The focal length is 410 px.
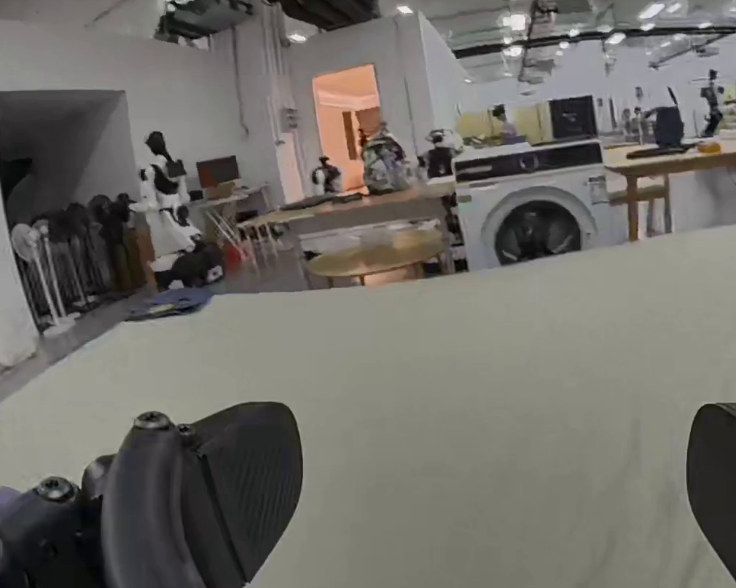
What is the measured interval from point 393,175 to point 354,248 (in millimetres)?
597

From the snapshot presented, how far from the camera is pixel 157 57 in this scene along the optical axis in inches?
188.05

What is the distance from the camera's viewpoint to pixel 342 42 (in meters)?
5.992

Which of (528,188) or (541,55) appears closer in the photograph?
(528,188)

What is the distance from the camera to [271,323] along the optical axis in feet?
3.526

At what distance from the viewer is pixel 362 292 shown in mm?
1179

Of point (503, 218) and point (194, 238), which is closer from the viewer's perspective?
point (503, 218)

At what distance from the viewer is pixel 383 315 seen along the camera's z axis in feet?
3.208

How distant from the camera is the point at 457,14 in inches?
291.68

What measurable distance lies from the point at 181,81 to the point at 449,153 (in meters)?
4.631

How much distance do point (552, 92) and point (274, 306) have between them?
7.947 meters

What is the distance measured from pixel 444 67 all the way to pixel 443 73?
0.177 m

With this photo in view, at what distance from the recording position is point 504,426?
511 mm

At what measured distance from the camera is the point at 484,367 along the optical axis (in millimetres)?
658

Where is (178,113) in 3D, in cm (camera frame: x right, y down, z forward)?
(-283.6, -233.5, 523.3)

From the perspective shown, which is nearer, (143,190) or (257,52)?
(143,190)

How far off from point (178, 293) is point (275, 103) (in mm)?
5607

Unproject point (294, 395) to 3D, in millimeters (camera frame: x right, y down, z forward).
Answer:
(-132, 177, 720)

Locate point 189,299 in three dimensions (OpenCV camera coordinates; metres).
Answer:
(-0.589, 0.037, 1.314)

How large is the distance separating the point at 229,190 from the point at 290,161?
1514 millimetres

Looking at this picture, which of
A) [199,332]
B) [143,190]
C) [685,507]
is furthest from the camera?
[143,190]

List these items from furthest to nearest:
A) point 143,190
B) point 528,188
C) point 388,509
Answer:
point 143,190
point 528,188
point 388,509

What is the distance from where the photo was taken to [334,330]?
0.956 meters
